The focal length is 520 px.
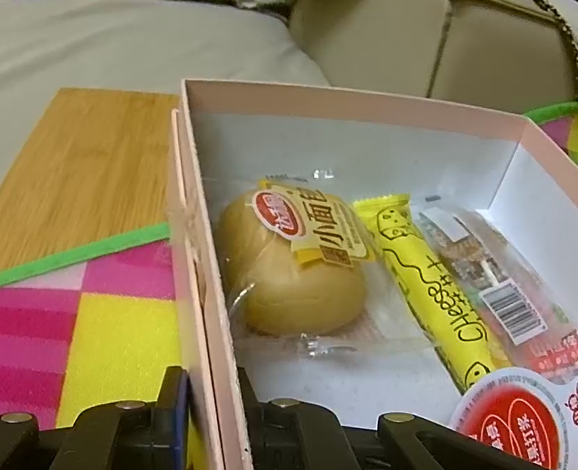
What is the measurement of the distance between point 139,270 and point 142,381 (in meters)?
0.060

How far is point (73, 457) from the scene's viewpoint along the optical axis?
0.234ft

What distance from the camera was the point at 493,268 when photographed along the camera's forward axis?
23.4 cm

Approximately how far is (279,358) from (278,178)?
96 mm

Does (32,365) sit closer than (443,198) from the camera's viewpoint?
Yes

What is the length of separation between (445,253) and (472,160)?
6.4 centimetres

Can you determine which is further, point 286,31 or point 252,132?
point 286,31

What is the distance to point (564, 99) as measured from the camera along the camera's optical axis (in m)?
0.409

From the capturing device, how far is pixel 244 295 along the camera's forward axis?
0.190 metres

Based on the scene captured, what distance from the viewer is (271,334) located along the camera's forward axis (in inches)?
7.63

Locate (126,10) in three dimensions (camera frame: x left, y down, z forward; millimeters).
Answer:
(228, -333, 692)

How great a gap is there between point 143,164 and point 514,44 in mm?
301

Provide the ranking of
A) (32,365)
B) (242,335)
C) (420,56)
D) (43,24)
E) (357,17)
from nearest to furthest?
1. (32,365)
2. (242,335)
3. (420,56)
4. (357,17)
5. (43,24)

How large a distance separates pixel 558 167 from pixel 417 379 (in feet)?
0.433

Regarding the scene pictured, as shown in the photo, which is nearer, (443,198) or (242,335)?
(242,335)

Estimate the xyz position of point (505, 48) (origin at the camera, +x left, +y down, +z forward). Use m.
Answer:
(-0.177, -0.147, 0.374)

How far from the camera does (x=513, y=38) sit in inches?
14.53

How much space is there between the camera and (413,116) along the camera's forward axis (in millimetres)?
255

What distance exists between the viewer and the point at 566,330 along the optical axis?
0.701 feet

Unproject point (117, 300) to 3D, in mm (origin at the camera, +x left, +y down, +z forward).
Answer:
(68, 26, 200)

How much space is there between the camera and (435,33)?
14.90 inches

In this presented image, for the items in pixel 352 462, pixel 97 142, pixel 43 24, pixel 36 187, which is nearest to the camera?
pixel 352 462

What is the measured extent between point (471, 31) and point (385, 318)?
0.865 ft
